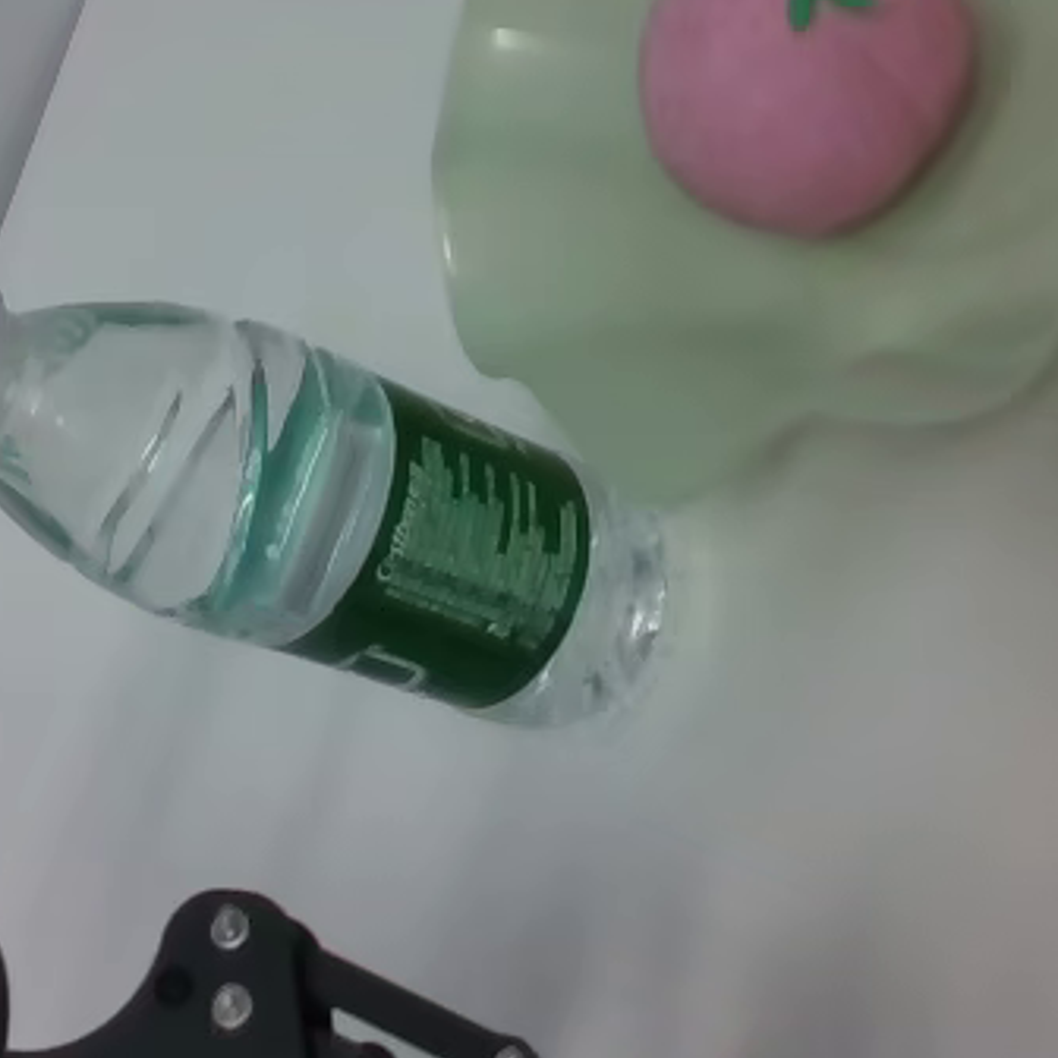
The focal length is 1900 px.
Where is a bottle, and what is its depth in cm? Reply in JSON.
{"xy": [262, 492], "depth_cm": 34.9}
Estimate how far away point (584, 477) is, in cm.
40.5
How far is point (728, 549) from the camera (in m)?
0.402
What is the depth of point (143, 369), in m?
0.345
